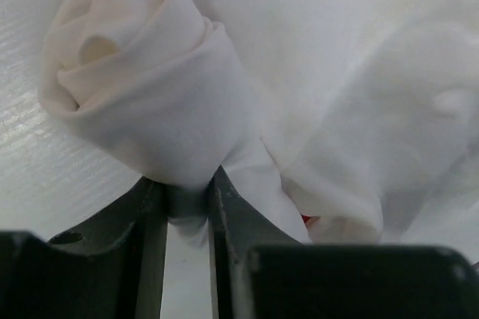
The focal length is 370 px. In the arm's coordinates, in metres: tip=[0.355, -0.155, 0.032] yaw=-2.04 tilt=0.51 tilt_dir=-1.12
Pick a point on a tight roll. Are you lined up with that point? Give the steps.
Tight roll: pixel (140, 76)
Spot straight below the gripper: (190, 170)
Gap right in the picture ≈ -0.017 m
Gap up in the picture ≈ 0.042 m
Picture right, in the arm's axes = (cos(yaw), sin(yaw)) = (cos(-2.04), sin(-2.04)) = (-0.452, -0.892)
Picture up, in the arm's axes = (-sin(yaw), cos(yaw)) = (0.892, -0.452)
Move = gap right × picture right + gap up × picture up = -0.017 × (-0.452, -0.892) + 0.042 × (0.892, -0.452) = (0.045, -0.004) m
Goal = tip + move = (0.355, -0.155) + (0.045, -0.004) = (0.400, -0.159) m
Distance to move = √(0.045² + (-0.004)²) = 0.045 m
Lined up (within 0.02 m)? 0.045 ≥ 0.02, so no
